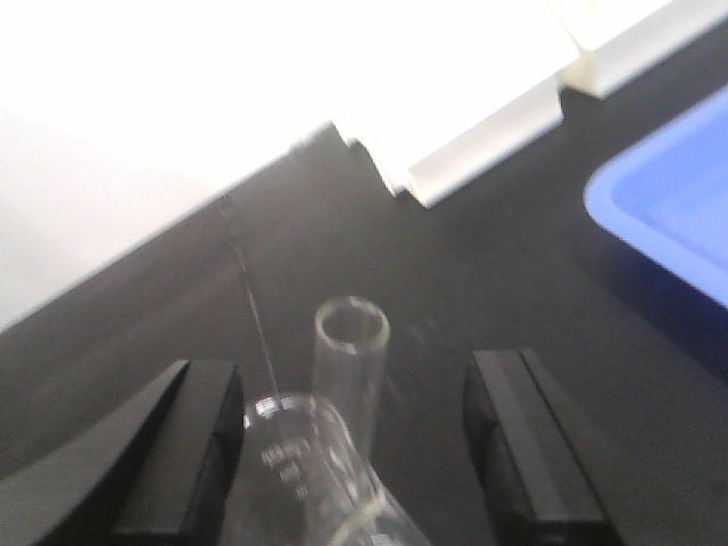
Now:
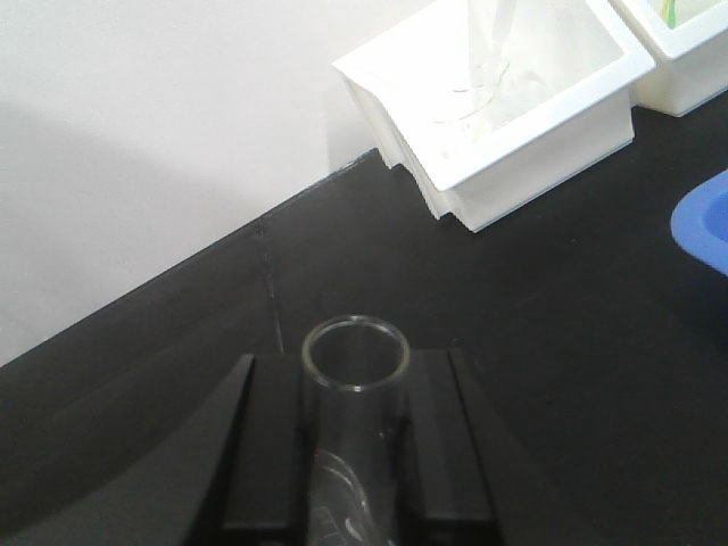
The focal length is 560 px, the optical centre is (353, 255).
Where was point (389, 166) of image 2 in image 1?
[347, 144]
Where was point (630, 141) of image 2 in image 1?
[561, 122]
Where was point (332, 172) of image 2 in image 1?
[293, 149]
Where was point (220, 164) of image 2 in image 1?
[184, 144]
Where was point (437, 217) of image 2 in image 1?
[393, 194]
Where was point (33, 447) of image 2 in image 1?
[21, 418]
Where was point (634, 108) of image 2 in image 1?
[563, 91]
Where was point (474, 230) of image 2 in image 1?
[426, 205]
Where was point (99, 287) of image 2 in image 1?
[70, 265]
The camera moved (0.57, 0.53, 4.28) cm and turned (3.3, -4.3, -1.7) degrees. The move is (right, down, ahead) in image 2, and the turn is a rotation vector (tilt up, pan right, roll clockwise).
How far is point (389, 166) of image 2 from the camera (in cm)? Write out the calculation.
In image 1: (347, 144)
Lens distortion: small
Without the rotation = (347, 144) rotated by (-3.3, 4.3, 1.7) degrees = (392, 177)
Disparity in y = 177 − 166 = 11 px
Pixels from centre = 177 − 255 = -78 px
Depth = (focal length × move down − pixels from centre × move ahead) ÷ disparity = (560 × 0.53 − (-78) × 4.28) ÷ 11 = (296.8 − (-333.84)) ÷ 11 = 630.64 ÷ 11 = 57.3 cm
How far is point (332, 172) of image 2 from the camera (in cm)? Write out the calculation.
In image 1: (293, 149)
Lens distortion: small
Without the rotation = (293, 149) rotated by (-3.3, 4.3, 1.7) degrees = (338, 181)
Disparity in y = 181 − 172 = 9 px, too small to triangulate
Depth by eye ≈ 63.5 cm
